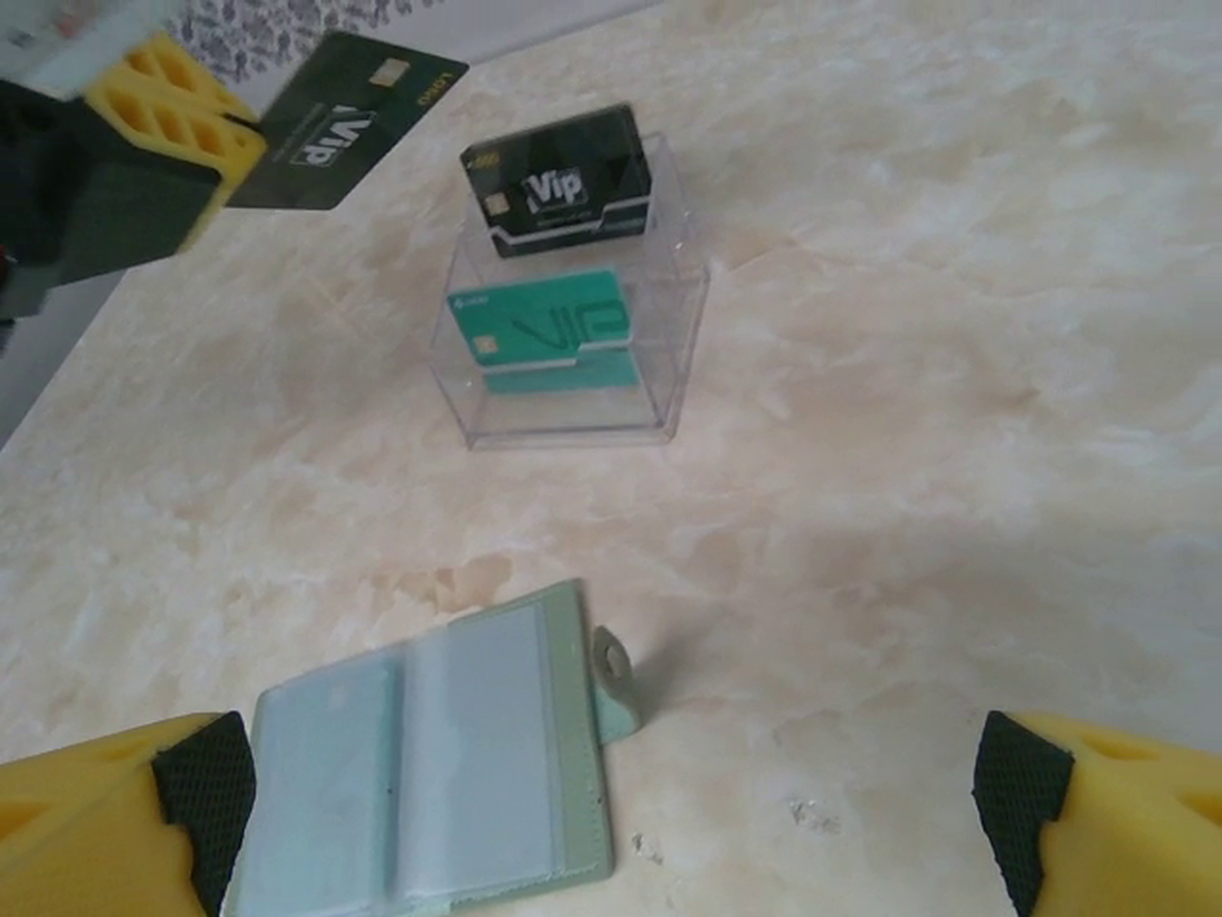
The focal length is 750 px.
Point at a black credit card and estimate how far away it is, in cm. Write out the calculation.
Location: (569, 180)
Endpoints: (545, 127), (576, 243)
Size in the image = sqrt((576 - 545)^2 + (243 - 127)^2) = 120 px
Physical size: about 5.1 cm
Distance = focal length * physical size / size in the image = 750 * 5.1 / 120 = 31.9 cm
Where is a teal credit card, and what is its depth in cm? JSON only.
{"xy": [558, 333], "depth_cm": 32.3}
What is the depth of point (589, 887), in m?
0.23
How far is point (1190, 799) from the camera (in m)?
0.07
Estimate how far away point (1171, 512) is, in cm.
21.7
